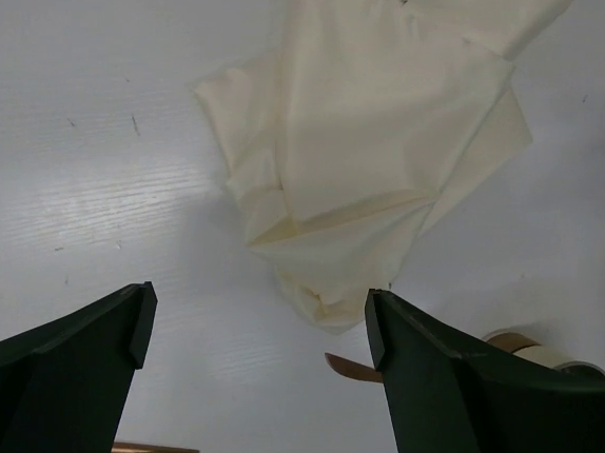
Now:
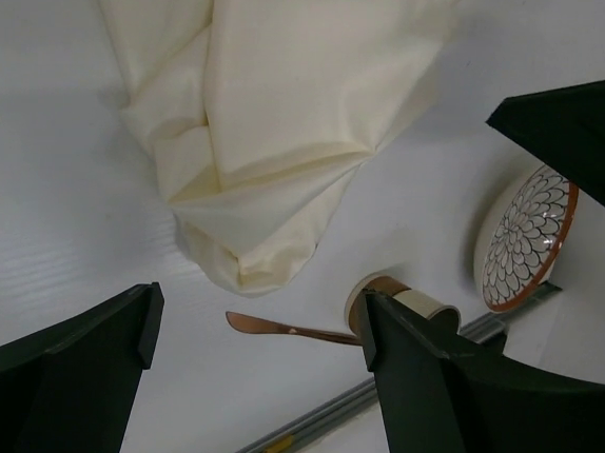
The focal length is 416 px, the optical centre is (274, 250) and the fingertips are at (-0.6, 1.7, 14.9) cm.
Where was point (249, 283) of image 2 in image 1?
[328, 319]
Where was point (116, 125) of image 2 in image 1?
[223, 196]
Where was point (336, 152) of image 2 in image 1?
[400, 199]
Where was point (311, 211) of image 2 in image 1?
[380, 252]
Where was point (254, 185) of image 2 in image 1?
[322, 229]
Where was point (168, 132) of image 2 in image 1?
[253, 195]
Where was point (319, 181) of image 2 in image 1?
[382, 224]
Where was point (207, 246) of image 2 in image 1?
[294, 286]
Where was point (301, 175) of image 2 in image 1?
[363, 219]
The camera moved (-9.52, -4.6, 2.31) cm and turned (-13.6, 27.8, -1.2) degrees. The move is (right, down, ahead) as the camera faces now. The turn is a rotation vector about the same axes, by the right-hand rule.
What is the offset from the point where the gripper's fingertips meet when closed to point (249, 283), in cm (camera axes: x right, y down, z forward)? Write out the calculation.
In image 1: (328, 319)
Lens distortion: small
Corrected for the turn = (328, 319) rotated by (13.6, -27.8, 1.2) degrees = (118, 218)
Disparity in x = 118 − 249 = -131 px
Pixels from centre = 118 − 274 = -156 px
Depth = (focal length × move right − pixels from centre × move ahead) ÷ disparity = (416 × (-9.52) − (-156) × 2.31) ÷ (-131) = (-3960.32 − (-360.36)) ÷ (-131) = -3599.96 ÷ (-131) = 27.5 cm
Right of the camera = (x − centre x) × depth ÷ focal length = (249 − 274) × 27.5 ÷ 416 = -1.7 cm
Down from the camera = (y − centre y) × depth ÷ focal length = (283 − 250) × 27.5 ÷ 416 = 2.2 cm
From the fingertips = (right, down, depth) − fingertips = (-1.7, 2.2, 27.5) − (-0.6, 1.7, 14.9) = (-1.1, 0.5, 12.6) cm
Is that point where the fingertips would close? no
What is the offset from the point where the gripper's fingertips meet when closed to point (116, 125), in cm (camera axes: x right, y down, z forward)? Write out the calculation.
In image 1: (223, 196)
Lens distortion: small
Corrected for the turn = (223, 196) rotated by (13.6, -27.8, 1.2) degrees = (-27, 60)
Disparity in x = -27 − 116 = -143 px
Pixels from centre = -27 − 274 = -301 px
Depth = (focal length × move right − pixels from centre × move ahead) ÷ disparity = (416 × (-9.52) − (-301) × 2.31) ÷ (-143) = (-3960.32 − (-695.31)) ÷ (-143) = -3265.01 ÷ (-143) = 22.8 cm
Right of the camera = (x − centre x) × depth ÷ focal length = (116 − 274) × 22.8 ÷ 416 = -8.7 cm
Down from the camera = (y − centre y) × depth ÷ focal length = (125 − 250) × 22.8 ÷ 416 = -6.9 cm
From the fingertips = (right, down, depth) − fingertips = (-8.7, -6.9, 22.8) − (-0.6, 1.7, 14.9) = (-8.1, -8.6, 7.9) cm
Is that point where the fingertips would close? no
